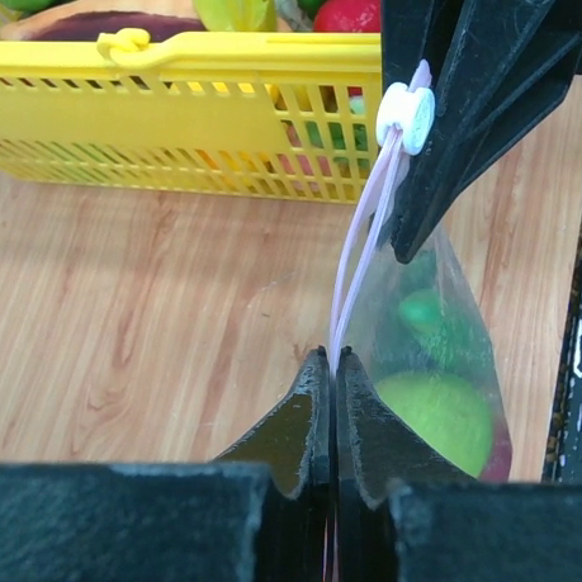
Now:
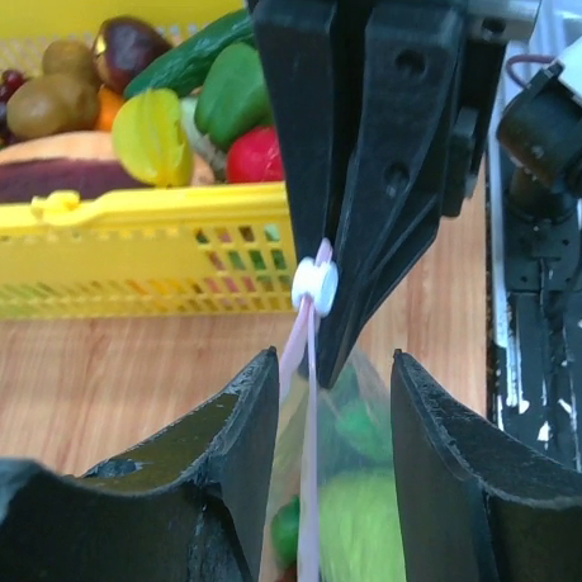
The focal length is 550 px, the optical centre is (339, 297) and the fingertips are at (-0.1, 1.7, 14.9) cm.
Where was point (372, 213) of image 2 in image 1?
[497, 30]
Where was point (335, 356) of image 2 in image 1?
[419, 222]
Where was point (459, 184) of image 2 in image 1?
out of view
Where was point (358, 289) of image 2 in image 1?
[460, 138]
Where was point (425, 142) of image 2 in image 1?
out of view
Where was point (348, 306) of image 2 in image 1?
[444, 158]
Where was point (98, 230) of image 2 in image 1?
[168, 77]
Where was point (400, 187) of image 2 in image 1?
out of view
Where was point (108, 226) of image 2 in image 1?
[179, 73]
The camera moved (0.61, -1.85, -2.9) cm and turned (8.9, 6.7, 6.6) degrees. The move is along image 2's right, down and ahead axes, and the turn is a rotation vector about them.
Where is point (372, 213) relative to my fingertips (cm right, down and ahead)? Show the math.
Same point in image 1: (497, 30)
Lens distortion: small
Without the rotation = (497, 30) rotated by (-8.9, -6.7, -6.6) degrees = (398, 122)
Parallax in y = 122 - 213 = -91 px
Pixels from centre = 122 - 297 = -175 px
Depth = (focal length * move down - pixels from centre * move ahead) / parallax = (550 * (-1.85) - (-175) * (-2.9)) / (-91) = (-1017.5 - 507.5) / (-91) = -1525 / (-91) = 16.8 cm
Right of the camera = (x - centre x) * depth / focal length = (372 - 339) * 16.8 / 550 = 1.0 cm
Down from the camera = (y - centre y) * depth / focal length = (213 - 297) * 16.8 / 550 = -2.6 cm
Offset = (right, down, depth) - fingertips = (1.0, -2.6, 16.8) - (-0.1, 1.7, 14.9) = (1.1, -4.3, 1.9) cm
Is that point where the fingertips would close? no
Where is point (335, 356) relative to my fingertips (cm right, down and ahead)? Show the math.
Same point in image 1: (419, 222)
Lens distortion: small
Without the rotation = (419, 222) rotated by (-8.9, -6.7, -6.6) degrees = (350, 303)
Parallax in y = 303 - 356 = -53 px
Pixels from centre = 303 - 297 = 6 px
Depth = (focal length * move down - pixels from centre * move ahead) / parallax = (550 * (-1.85) - 6 * (-2.9)) / (-53) = (-1017.5 - (-17.4)) / (-53) = -1000.1 / (-53) = 18.9 cm
Right of the camera = (x - centre x) * depth / focal length = (335 - 339) * 18.9 / 550 = -0.1 cm
Down from the camera = (y - centre y) * depth / focal length = (356 - 297) * 18.9 / 550 = 2.0 cm
Offset = (right, down, depth) - fingertips = (-0.1, 2.0, 18.9) - (-0.1, 1.7, 14.9) = (0.0, 0.3, 4.0) cm
Is that point where the fingertips would close? no
